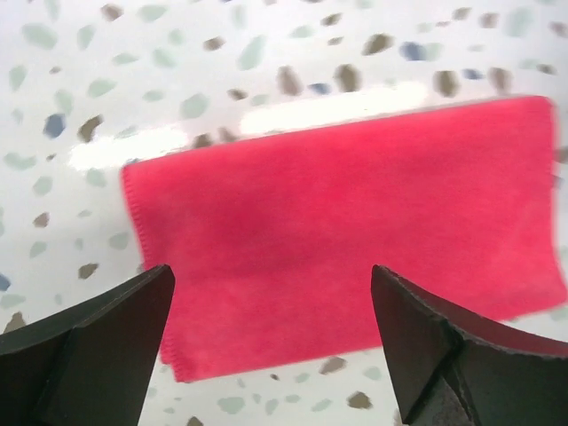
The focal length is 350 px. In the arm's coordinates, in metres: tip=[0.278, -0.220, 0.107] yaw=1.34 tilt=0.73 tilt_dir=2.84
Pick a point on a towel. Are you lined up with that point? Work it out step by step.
Towel: pixel (271, 226)
Spot straight below the gripper: (267, 238)
Error right in the image ≈ 0.002 m
Error up in the image ≈ 0.008 m
Image right, in the arm's axes = (cos(yaw), sin(yaw)) = (cos(1.34), sin(1.34)) = (0.229, 0.973)
Image up, in the arm's axes = (-sin(yaw), cos(yaw)) = (-0.973, 0.229)
Move = error right × image right + error up × image up = 0.002 × (0.229, 0.973) + 0.008 × (-0.973, 0.229) = (-0.007, 0.004) m
Goal = tip + move = (0.278, -0.220) + (-0.007, 0.004) = (0.271, -0.216) m
Length of the move = √((-0.007)² + 0.004²) = 0.008 m
Lined up (within 0.02 m)? 0.008 < 0.02, so yes
